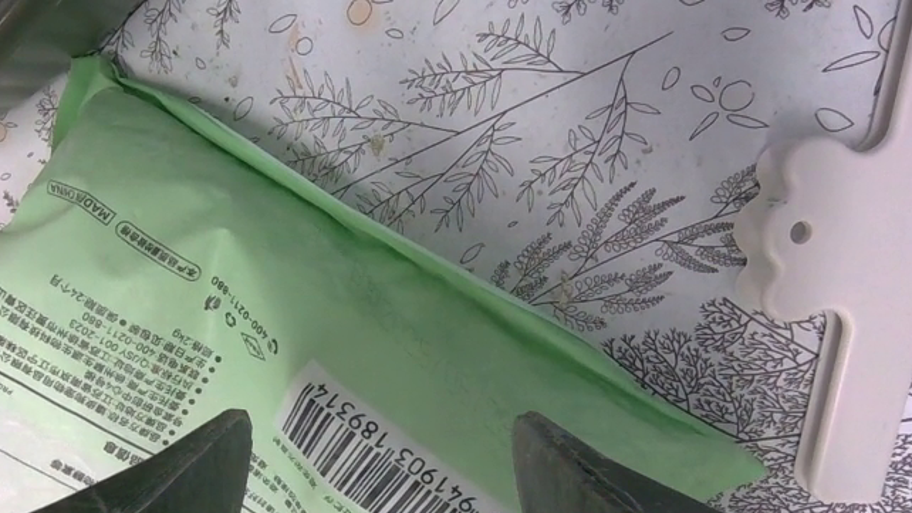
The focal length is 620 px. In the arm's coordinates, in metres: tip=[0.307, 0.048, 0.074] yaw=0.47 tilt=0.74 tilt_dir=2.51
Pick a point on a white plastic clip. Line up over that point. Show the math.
White plastic clip: pixel (844, 226)
Where the gripper would land: (426, 385)
Gap right in the picture ≈ 0.102 m
Gap up in the picture ≈ 0.046 m
Picture right, in the arm's axes = (cos(yaw), sin(yaw)) = (cos(0.47), sin(0.47)) = (0.892, 0.453)
Picture up, in the arm's axes = (-sin(yaw), cos(yaw)) = (-0.453, 0.892)
Move = gap right * picture right + gap up * picture up = 0.102 * (0.892, 0.453) + 0.046 * (-0.453, 0.892) = (0.070, 0.087) m
New position = tip + move = (0.307, 0.048) + (0.070, 0.087) = (0.377, 0.135) m
Length of the move = sqrt(0.070^2 + 0.087^2) = 0.112 m
Lined up to begin with (within 0.02 m)? 0.112 >= 0.02, so no
